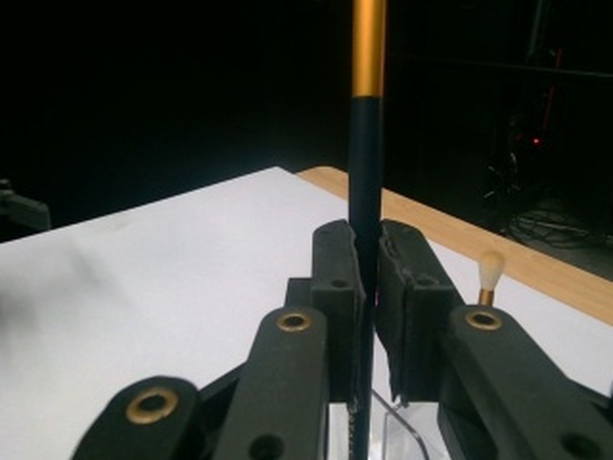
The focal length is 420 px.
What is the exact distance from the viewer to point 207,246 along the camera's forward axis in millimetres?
491

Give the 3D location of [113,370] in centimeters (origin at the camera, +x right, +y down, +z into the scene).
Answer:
(-15.0, 11.0, 33.2)

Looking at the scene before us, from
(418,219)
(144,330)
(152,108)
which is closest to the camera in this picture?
(144,330)

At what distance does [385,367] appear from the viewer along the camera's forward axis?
31.5 centimetres

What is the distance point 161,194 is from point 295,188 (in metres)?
0.556

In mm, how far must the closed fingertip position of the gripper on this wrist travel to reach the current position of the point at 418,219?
464

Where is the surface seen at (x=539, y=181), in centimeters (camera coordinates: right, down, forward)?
(107.9, -22.6, 186.7)

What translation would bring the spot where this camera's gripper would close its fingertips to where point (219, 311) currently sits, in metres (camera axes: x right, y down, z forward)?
(-0.094, 0.068, 0.275)

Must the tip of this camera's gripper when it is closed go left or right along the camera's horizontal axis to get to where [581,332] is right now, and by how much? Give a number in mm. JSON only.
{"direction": "right", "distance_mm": 213}

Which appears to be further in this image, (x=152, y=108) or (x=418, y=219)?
(x=152, y=108)

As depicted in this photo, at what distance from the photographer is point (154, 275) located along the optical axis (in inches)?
17.54

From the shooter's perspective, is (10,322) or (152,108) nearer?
(10,322)

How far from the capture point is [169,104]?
101.6 centimetres

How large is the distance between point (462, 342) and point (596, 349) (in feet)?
1.094

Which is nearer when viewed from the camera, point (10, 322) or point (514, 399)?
point (514, 399)

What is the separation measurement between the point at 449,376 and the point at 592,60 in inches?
73.54

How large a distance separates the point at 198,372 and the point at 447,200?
1.557 metres

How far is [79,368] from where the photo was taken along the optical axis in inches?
13.23

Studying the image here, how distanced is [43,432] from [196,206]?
0.347m

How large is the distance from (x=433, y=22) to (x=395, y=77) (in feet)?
0.774

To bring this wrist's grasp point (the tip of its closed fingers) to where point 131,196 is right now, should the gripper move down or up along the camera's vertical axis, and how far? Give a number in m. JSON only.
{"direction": "up", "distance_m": 0.086}

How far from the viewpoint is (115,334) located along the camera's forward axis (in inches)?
14.52

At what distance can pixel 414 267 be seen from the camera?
8.1 cm

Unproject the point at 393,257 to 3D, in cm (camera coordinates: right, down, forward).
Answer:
(1.8, 0.6, 8.7)

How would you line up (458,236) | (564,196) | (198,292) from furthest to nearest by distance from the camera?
(564,196) → (458,236) → (198,292)

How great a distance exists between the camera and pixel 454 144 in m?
1.594

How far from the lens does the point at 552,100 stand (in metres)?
1.728
